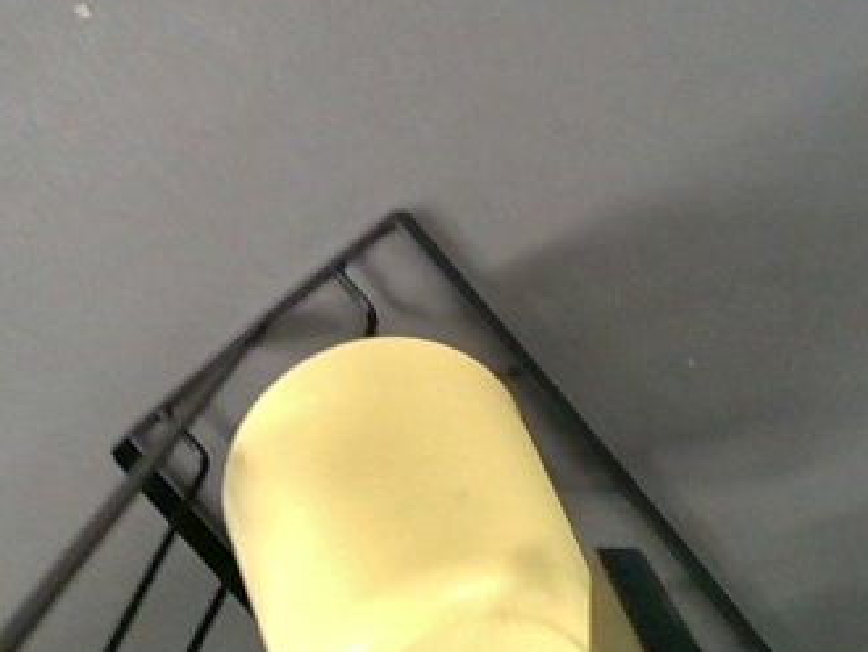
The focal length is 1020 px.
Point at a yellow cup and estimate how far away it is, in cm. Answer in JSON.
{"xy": [409, 592], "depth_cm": 17.3}
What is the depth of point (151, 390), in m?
0.343
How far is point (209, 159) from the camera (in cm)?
31.7
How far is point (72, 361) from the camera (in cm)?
34.6
